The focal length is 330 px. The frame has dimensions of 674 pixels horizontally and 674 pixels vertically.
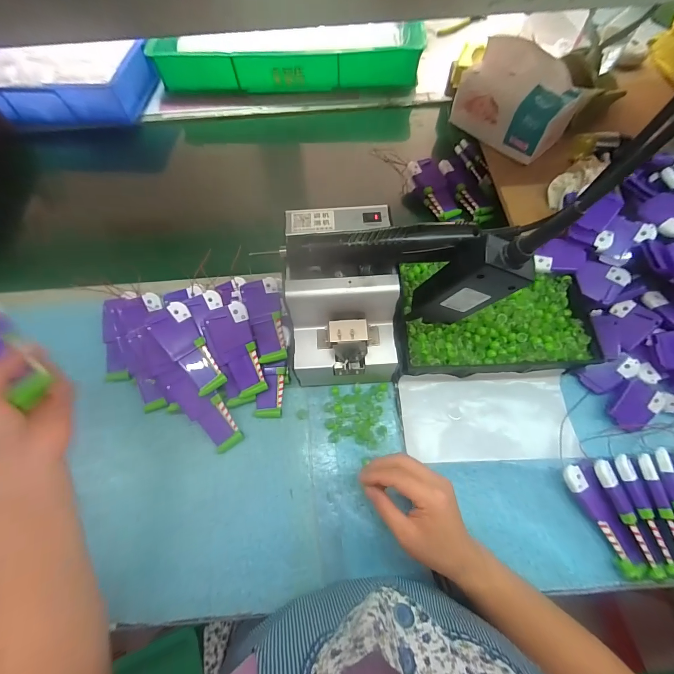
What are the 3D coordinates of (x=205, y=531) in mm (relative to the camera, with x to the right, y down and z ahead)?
(-157, 232, 396)

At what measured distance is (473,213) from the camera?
0.566 meters

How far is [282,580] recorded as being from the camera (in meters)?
0.375

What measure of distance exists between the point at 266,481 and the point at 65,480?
202 millimetres

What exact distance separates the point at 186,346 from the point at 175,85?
65.2 centimetres

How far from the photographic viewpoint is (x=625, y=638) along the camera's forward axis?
36.43 inches

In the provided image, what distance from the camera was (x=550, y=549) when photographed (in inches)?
15.21

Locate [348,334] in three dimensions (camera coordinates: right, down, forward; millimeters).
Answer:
(13, -2, 372)

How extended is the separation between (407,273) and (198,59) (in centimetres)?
65.5

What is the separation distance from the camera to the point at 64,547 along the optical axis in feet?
1.003

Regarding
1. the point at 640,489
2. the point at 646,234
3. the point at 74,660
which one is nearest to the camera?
the point at 74,660

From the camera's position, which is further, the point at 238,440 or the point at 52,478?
the point at 238,440

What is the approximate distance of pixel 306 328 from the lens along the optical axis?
0.399m

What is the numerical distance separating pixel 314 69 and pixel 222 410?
714 millimetres

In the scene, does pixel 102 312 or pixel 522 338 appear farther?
pixel 102 312

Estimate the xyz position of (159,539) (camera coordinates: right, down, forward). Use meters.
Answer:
(-0.211, 0.241, 0.395)

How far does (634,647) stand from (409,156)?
145.8cm

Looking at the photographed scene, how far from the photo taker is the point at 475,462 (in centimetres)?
41.6

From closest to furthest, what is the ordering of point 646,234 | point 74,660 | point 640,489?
point 74,660, point 640,489, point 646,234

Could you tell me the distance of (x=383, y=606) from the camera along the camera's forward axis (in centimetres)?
26.1

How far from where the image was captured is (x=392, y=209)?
62.6 cm

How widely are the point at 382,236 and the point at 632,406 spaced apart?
15.58 inches
